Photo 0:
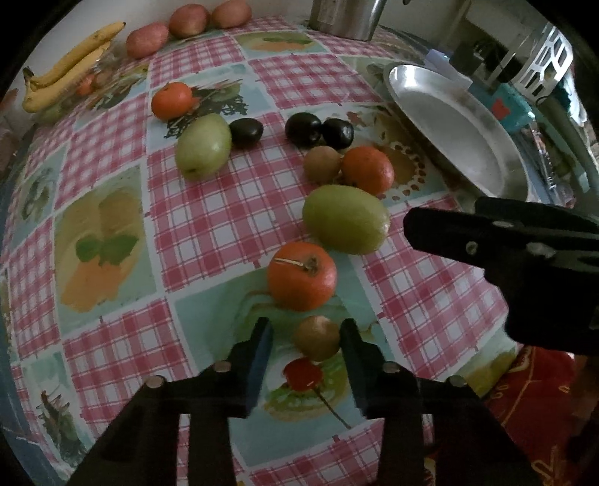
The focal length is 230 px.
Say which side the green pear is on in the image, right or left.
left
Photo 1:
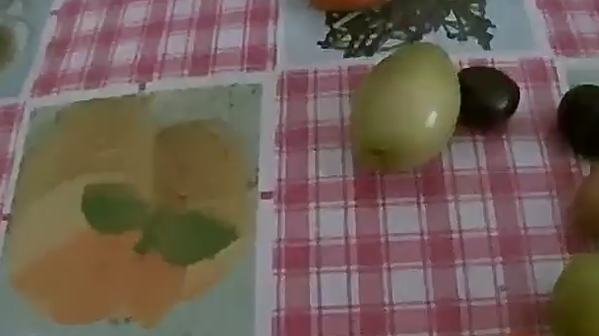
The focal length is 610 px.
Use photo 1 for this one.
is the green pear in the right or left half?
right
